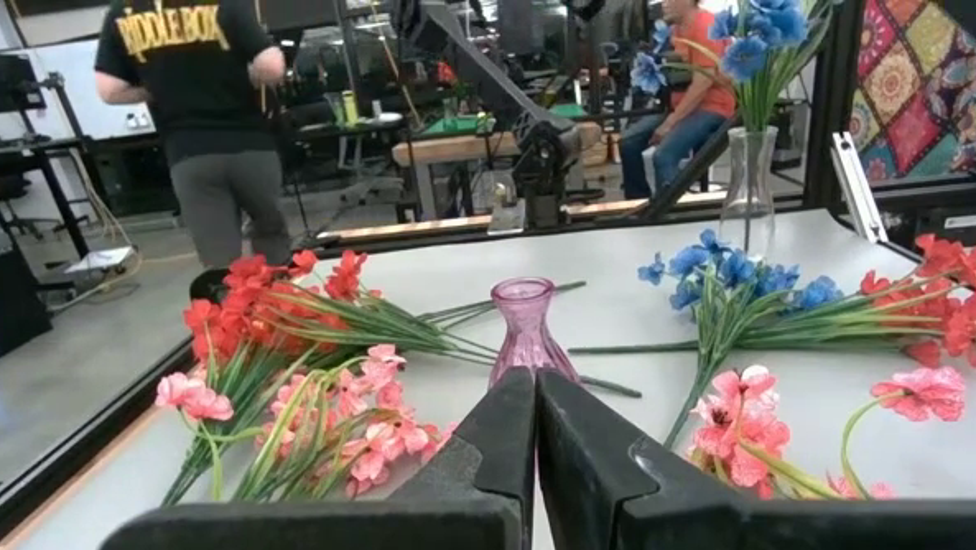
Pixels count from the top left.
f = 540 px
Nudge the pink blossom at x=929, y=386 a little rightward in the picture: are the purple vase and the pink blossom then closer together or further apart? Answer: further apart
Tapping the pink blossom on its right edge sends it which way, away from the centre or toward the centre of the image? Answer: toward the centre
